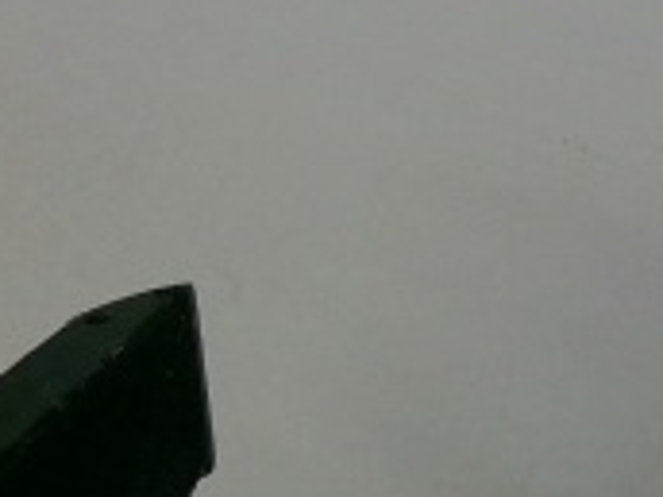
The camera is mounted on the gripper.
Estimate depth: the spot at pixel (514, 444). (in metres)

roughly 0.151m

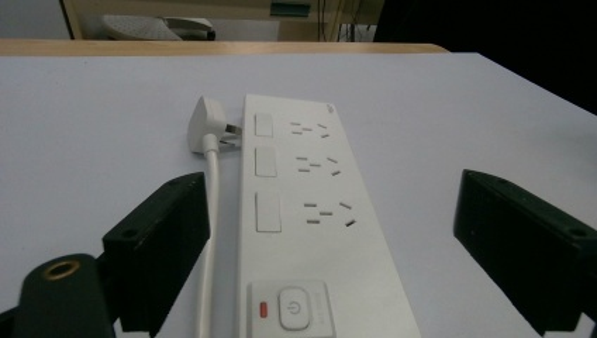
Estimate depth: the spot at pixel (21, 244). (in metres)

roughly 0.161m

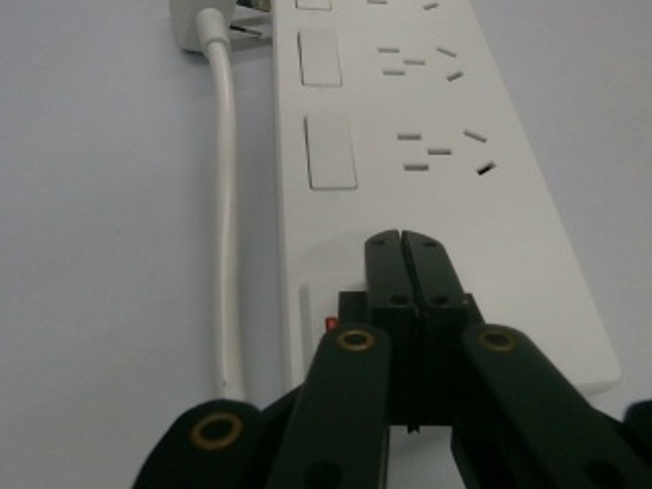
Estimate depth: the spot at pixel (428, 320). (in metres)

roughly 0.074m

